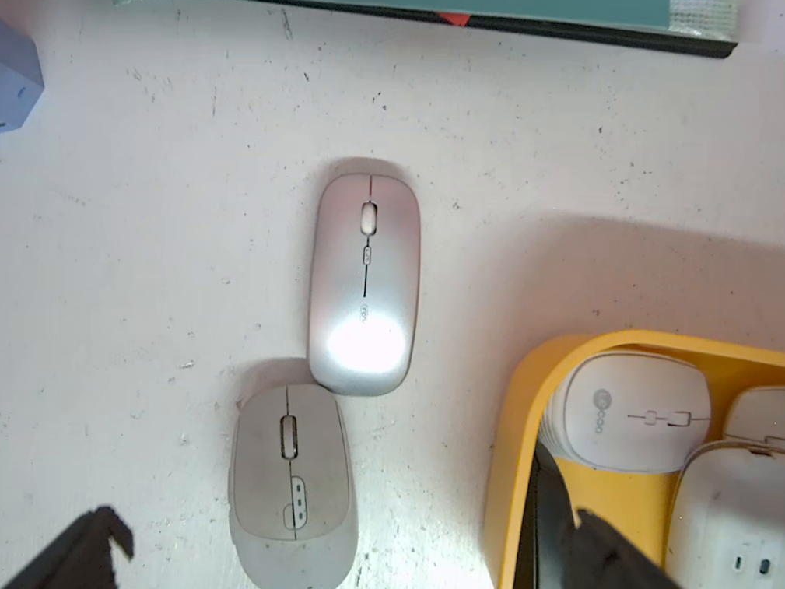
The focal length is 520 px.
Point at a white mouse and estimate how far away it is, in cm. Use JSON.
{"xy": [291, 490], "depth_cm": 25.2}
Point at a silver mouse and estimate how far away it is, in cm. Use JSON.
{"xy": [363, 273], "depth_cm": 26.6}
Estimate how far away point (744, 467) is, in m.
0.253
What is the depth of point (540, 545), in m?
0.238
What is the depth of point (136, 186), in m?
0.288
